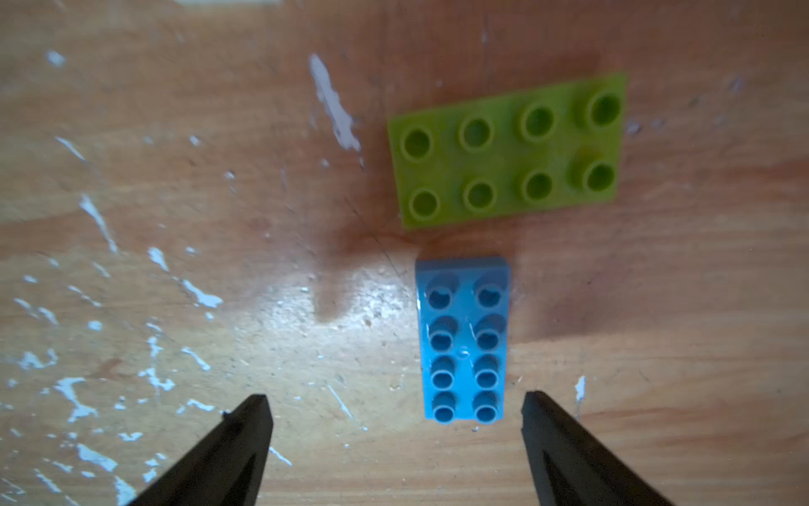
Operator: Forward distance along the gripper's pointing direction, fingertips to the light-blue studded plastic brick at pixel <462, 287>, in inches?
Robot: 0.7 in.
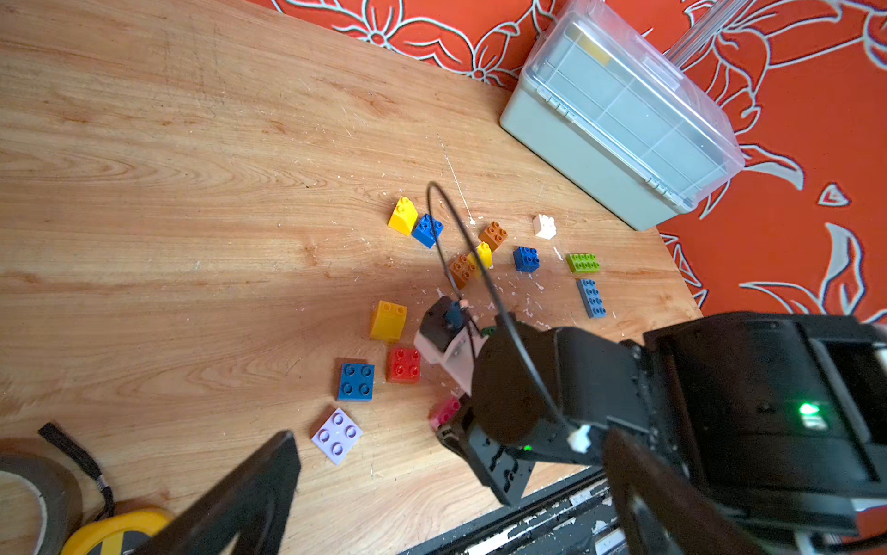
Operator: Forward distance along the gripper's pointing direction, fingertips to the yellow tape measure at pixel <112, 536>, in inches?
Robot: 1.7 in.
